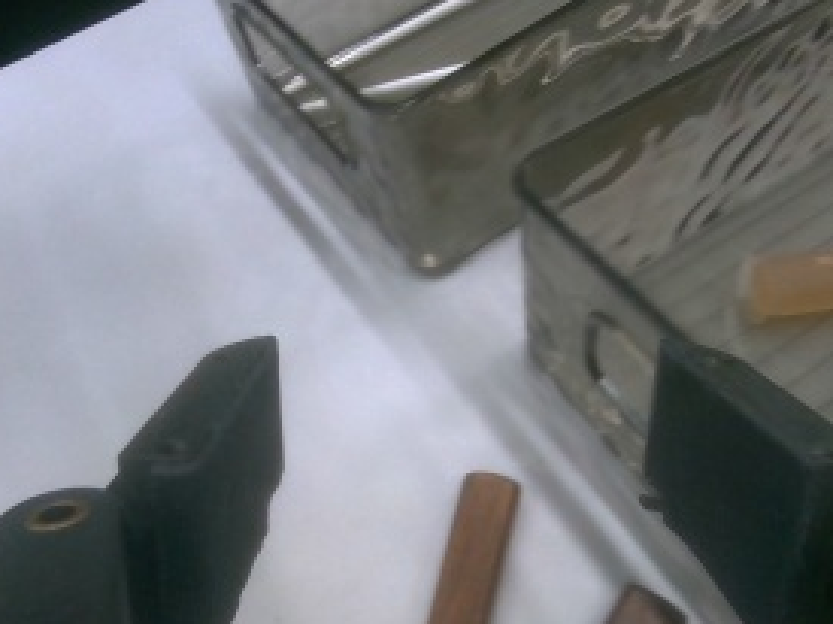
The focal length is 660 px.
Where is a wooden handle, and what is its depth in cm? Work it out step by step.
Location: (489, 498)
Endpoints: (440, 584), (493, 597)
Apparent size = √((493 − 440)² + (597 − 584)²) = 55 px
True size ≈ 1.4 cm
Depth = focal length × true size ÷ apparent size = 660 × 1.4 ÷ 55 = 16.8 cm
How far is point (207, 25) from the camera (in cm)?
35.2
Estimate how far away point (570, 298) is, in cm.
15.8
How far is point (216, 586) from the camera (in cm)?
7.1
